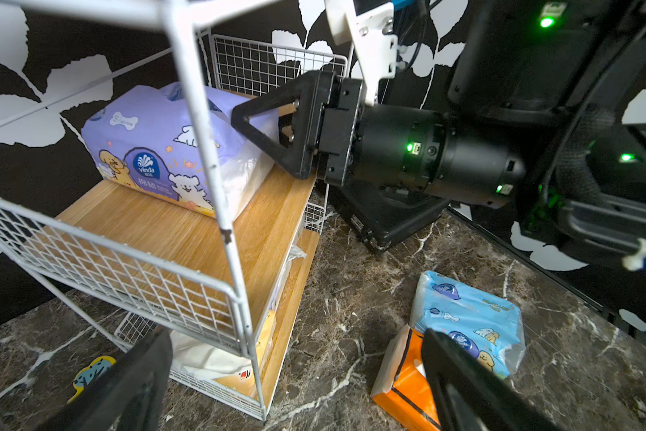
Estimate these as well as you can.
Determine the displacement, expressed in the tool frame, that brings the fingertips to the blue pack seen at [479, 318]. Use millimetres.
274 millimeters to the right / 235 millimeters down / 203 millimeters forward
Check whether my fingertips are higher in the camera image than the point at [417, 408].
yes
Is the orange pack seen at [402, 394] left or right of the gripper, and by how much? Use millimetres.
121 millimeters to the right
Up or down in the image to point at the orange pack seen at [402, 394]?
down
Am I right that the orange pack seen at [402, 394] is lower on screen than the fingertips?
yes
